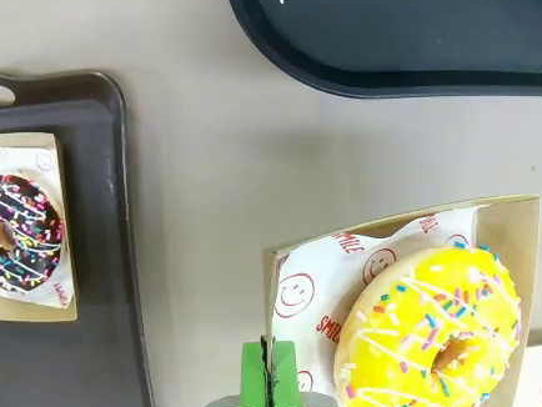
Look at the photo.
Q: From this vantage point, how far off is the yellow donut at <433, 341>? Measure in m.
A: 0.16 metres.
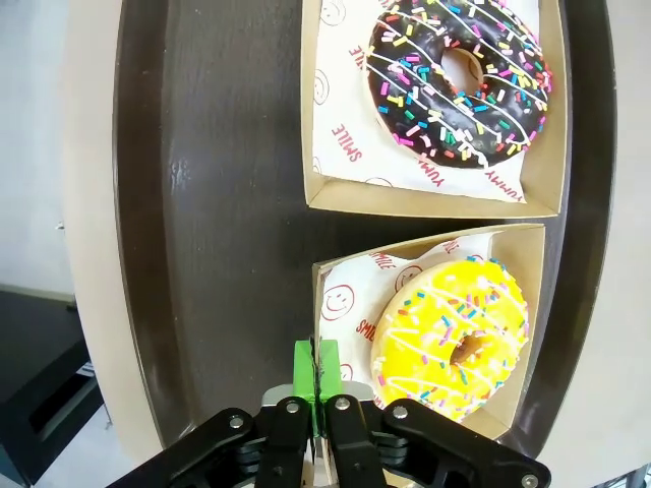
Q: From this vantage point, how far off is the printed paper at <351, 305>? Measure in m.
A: 0.17 metres.
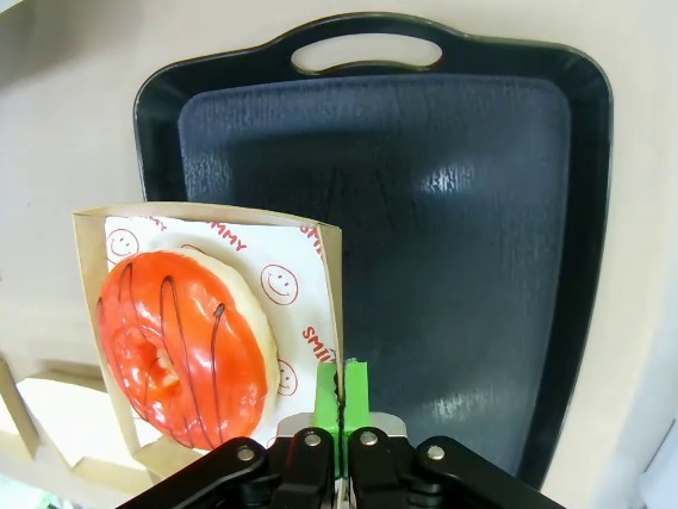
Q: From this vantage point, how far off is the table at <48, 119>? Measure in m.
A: 0.27 metres.
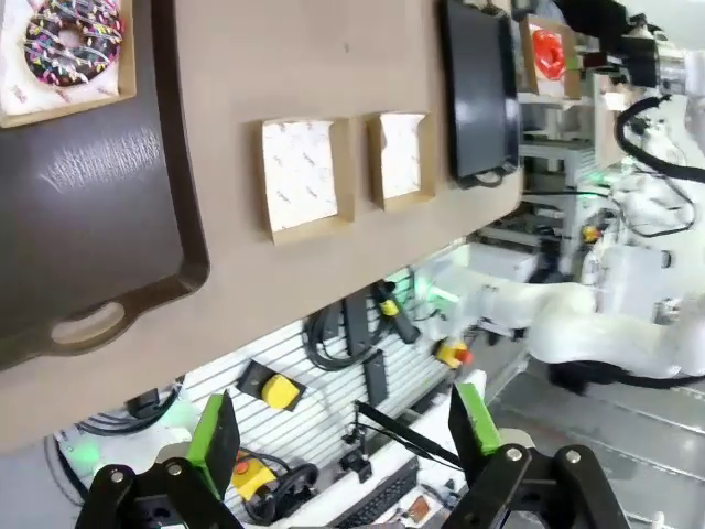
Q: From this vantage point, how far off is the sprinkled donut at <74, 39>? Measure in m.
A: 0.24 metres.
